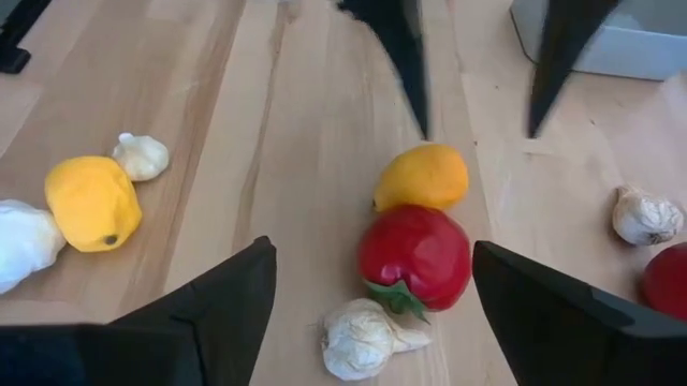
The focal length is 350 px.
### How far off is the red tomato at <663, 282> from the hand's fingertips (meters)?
0.247 meters.

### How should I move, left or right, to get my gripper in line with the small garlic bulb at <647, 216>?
Right.

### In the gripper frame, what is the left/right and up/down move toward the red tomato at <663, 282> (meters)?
Right by 0.207 meters; down by 0.083 meters.

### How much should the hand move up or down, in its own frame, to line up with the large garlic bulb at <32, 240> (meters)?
Down by 0.040 meters.

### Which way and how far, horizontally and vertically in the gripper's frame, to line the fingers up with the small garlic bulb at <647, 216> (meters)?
Right by 0.217 meters; down by 0.050 meters.

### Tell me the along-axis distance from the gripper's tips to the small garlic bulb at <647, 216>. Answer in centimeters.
14.3 centimeters.

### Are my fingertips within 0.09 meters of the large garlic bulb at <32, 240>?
No.

